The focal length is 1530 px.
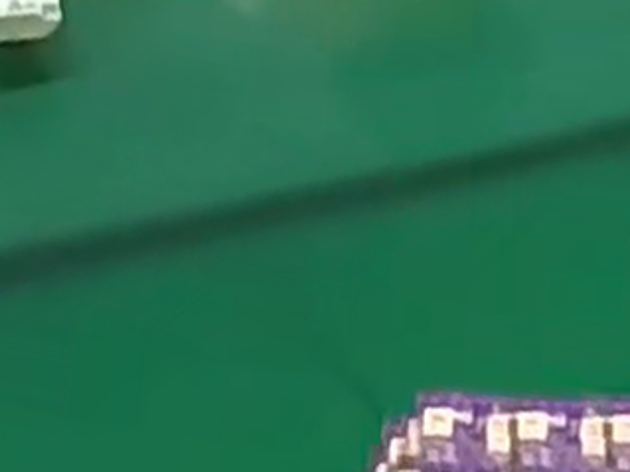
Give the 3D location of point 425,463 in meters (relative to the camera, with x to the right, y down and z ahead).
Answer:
(0.033, 0.068, 0.462)

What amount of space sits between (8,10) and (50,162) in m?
0.127

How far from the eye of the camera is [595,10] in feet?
3.539

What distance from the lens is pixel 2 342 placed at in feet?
1.856

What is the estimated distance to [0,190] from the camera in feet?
2.609

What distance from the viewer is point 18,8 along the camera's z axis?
0.700m

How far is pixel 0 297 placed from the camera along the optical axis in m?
0.575

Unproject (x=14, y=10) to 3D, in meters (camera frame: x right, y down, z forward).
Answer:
(-0.137, -0.103, 0.699)

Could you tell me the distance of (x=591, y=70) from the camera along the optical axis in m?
1.110

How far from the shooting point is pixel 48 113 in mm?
790

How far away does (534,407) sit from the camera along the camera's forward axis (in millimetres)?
475

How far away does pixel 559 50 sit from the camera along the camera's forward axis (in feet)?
3.598

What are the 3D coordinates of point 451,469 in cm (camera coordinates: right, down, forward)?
(4.1, 6.9, 45.6)
